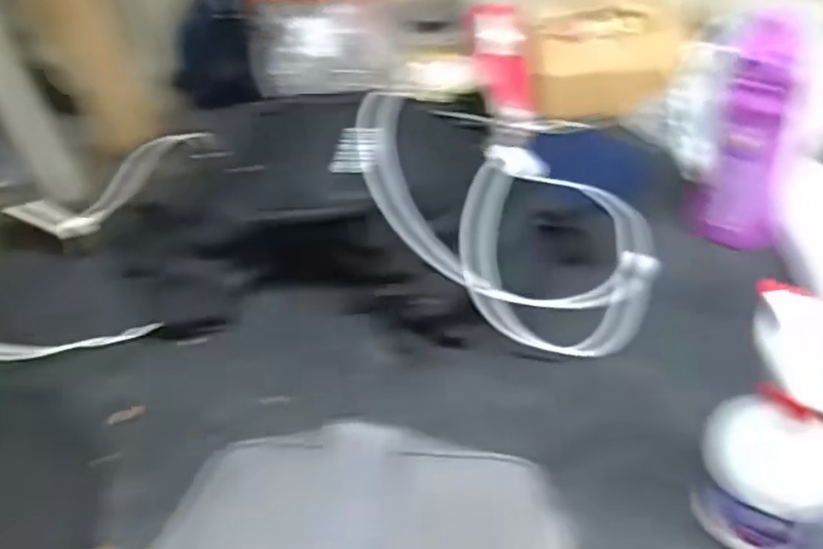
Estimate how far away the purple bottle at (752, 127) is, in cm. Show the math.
Endpoints: (779, 6), (735, 248)
True size ≈ 24.0 cm
Size in the image = √((779 − 735)² + (248 − 6)²) = 246 px
Focal length ≈ 680 px
Depth = focal length × true size / size in the image = 680 × 24.0 / 246 = 66.3 cm
